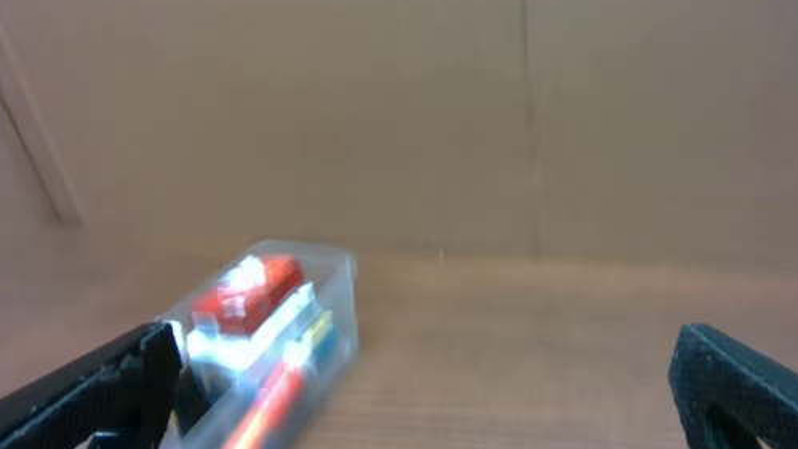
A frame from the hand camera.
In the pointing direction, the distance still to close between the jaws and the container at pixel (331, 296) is 34cm.
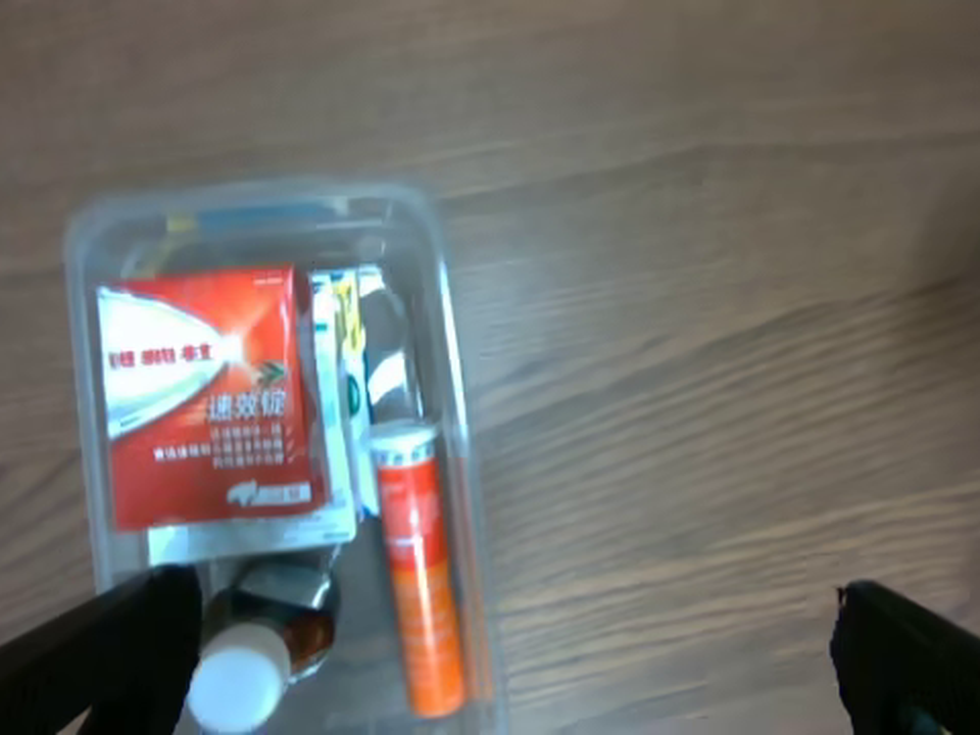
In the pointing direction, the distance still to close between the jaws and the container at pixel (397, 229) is 27cm.
